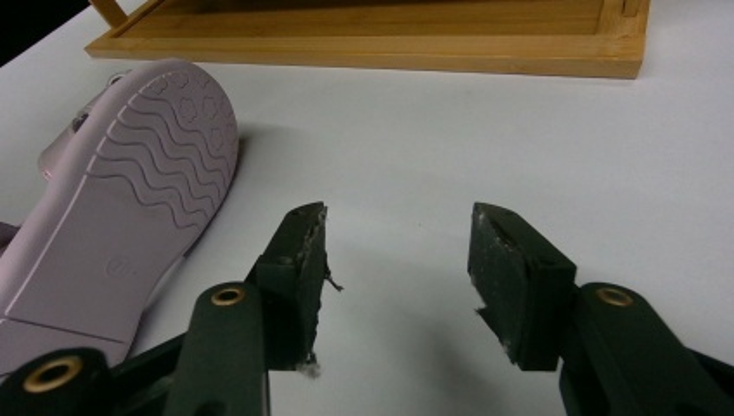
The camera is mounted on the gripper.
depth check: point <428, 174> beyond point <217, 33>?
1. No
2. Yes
1
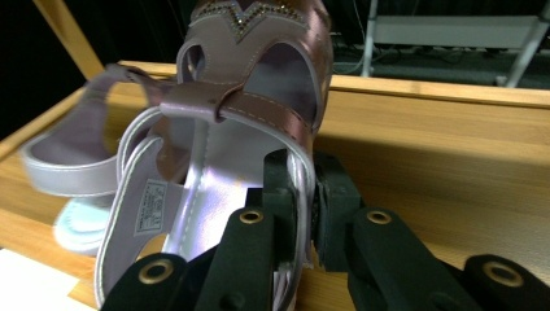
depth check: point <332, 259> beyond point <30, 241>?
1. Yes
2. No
2
